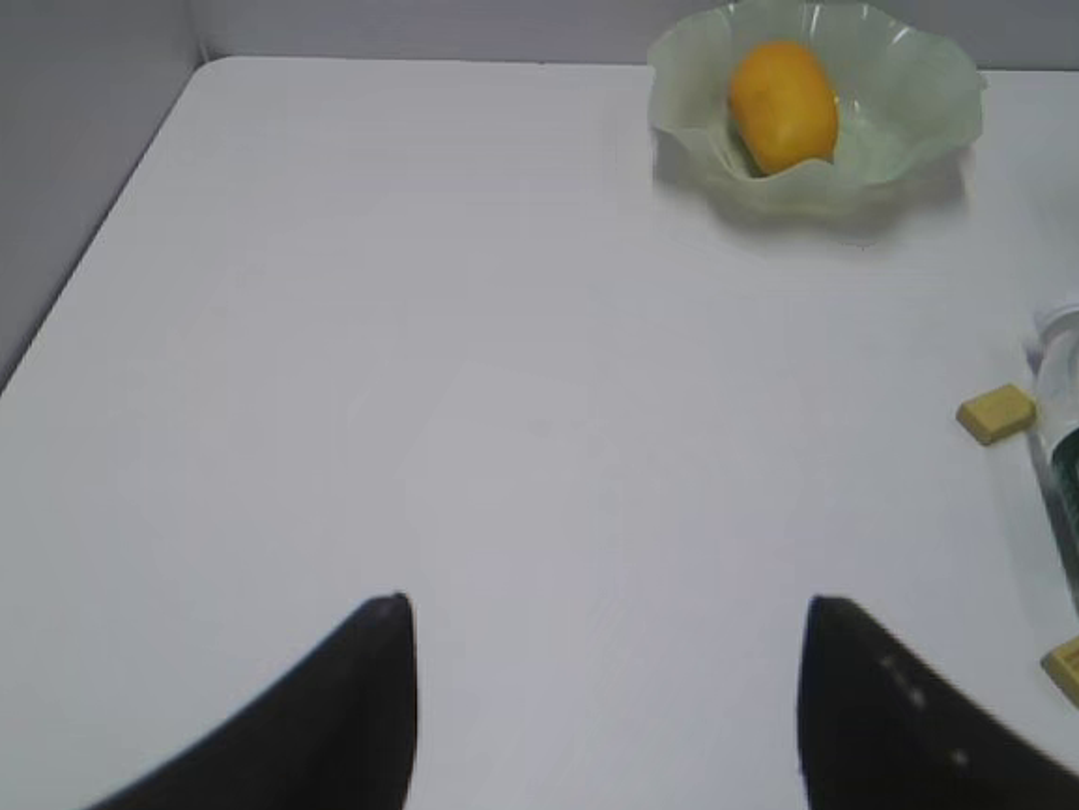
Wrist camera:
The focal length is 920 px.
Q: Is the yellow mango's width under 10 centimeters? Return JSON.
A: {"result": true}
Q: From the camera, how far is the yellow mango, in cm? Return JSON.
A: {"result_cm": 56.1}
